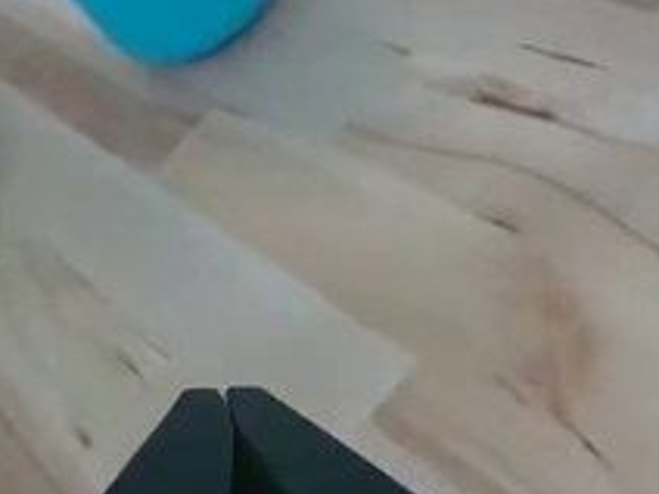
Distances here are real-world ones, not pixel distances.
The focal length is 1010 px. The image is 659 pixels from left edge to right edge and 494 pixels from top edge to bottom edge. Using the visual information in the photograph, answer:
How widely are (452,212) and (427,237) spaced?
0.010 m

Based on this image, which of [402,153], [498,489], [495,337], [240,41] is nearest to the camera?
[498,489]

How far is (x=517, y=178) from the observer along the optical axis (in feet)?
0.989

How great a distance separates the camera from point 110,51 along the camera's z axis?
0.452 metres

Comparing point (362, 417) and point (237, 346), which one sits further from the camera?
point (237, 346)

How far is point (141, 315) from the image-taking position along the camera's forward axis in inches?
13.31

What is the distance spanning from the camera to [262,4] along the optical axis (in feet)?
1.357

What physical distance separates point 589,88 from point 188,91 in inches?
6.34

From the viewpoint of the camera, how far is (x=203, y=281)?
0.334 metres

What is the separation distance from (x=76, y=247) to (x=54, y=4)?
18.8 centimetres

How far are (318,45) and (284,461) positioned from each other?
1.020ft

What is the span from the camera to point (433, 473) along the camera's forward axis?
25.7cm

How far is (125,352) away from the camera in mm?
330

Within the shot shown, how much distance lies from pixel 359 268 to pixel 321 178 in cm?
4.4

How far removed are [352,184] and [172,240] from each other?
0.069m

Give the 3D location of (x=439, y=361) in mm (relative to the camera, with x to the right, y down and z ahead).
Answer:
(27, 30, 276)

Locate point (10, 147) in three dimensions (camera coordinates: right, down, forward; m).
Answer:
(-0.145, -0.046, 0.445)

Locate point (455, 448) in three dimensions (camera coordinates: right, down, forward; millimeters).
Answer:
(29, 50, 258)

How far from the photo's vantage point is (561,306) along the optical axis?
0.886 feet

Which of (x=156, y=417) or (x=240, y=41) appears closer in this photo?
(x=156, y=417)

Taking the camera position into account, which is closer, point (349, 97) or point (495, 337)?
point (495, 337)

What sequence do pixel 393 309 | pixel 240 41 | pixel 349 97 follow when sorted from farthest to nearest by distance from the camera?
pixel 240 41 → pixel 349 97 → pixel 393 309

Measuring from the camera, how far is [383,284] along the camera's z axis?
300 mm
